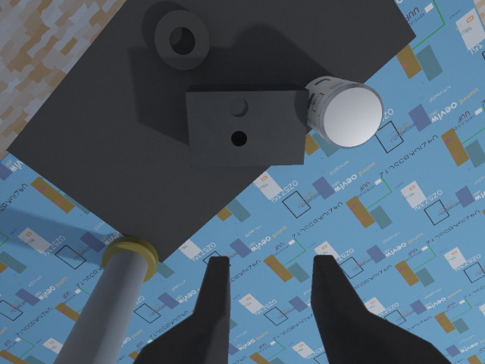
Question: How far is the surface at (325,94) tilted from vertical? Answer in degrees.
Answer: about 1 deg

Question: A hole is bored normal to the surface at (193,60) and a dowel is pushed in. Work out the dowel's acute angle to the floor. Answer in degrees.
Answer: about 90 deg

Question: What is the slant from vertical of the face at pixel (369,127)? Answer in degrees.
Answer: about 90 deg

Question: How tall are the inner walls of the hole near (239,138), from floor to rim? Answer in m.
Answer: about 0.037 metres

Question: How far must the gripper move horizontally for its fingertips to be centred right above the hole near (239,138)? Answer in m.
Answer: about 0.019 metres

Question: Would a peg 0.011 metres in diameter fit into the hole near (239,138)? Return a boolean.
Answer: true

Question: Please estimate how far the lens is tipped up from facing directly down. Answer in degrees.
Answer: about 24 deg

